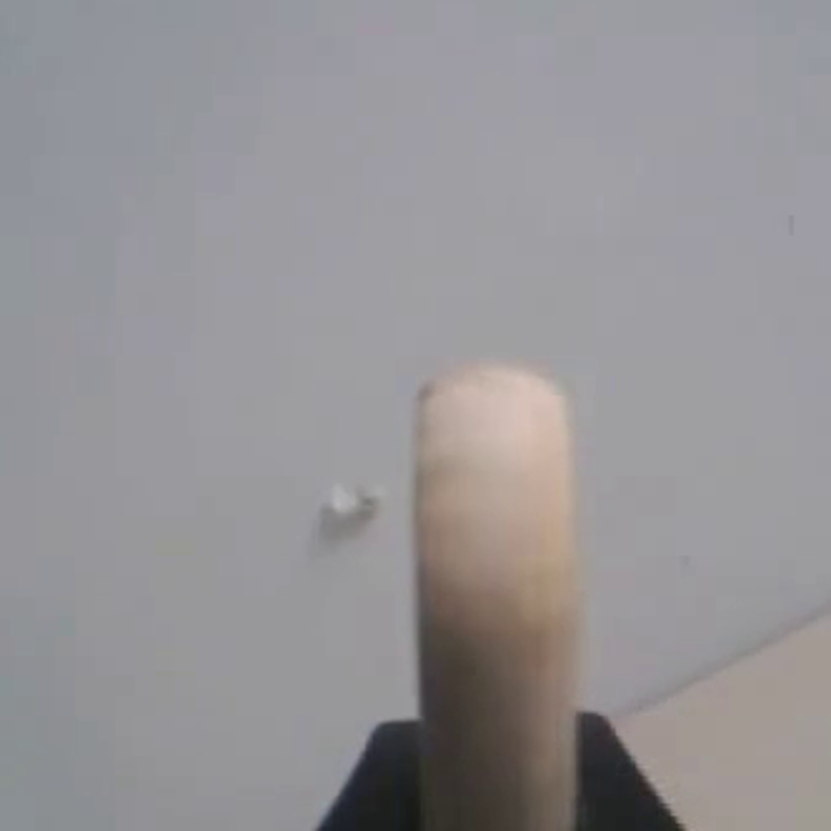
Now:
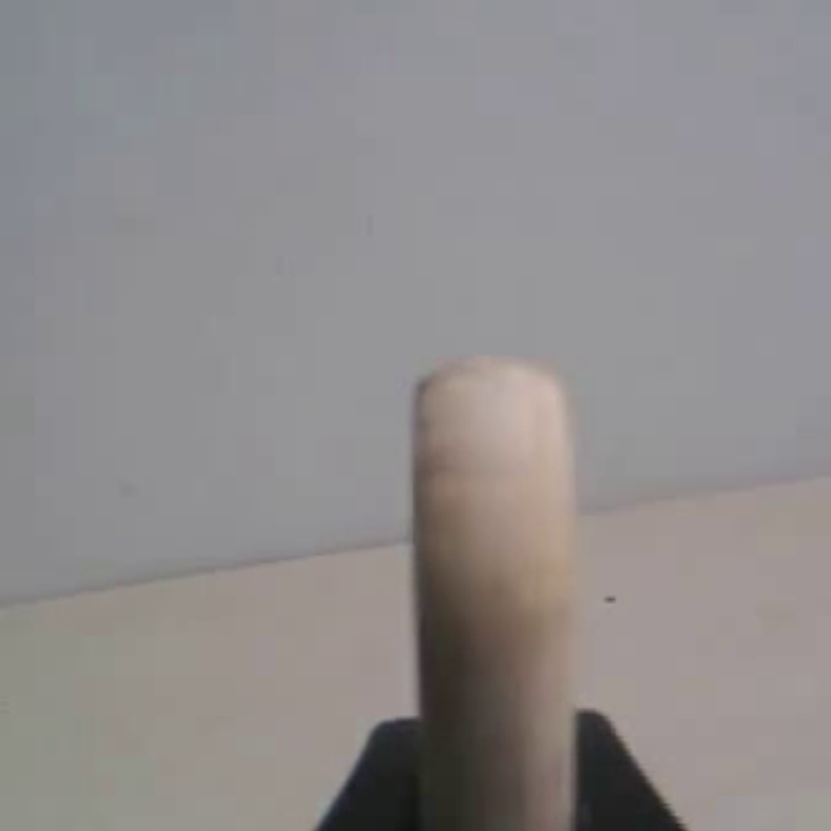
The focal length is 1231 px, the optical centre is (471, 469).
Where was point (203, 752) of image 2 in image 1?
out of view
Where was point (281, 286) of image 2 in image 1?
[802, 268]
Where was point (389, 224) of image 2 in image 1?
out of view
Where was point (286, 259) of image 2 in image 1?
[801, 232]
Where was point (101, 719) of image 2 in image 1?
out of view
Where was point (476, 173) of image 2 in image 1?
out of view
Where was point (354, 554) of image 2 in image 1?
out of view
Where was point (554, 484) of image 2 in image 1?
moved
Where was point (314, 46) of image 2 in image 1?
out of view
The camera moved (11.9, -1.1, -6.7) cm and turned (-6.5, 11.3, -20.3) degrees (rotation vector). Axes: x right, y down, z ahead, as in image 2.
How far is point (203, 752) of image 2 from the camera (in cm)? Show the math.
Match in image 1: out of view, so can't triangulate
Depth ≈ 40.7 cm
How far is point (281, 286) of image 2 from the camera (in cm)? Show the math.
Match in image 1: (802, 268)
Lens distortion: small
Corrected for the turn = (802, 268) rotated by (6.5, -11.3, 20.3) degrees = (632, 219)
Parallax in x = 632 - 281 = 351 px
Pixels from centre = 632 - 471 = 161 px
Depth = (focal length · move right - pixels from centre · move ahead) / parallax = (1231 · 11.9 - 161 · (-6.7)) / 351 = (14648.9 - (-1078.7)) / 351 = 15727.6 / 351 = 44.8 cm
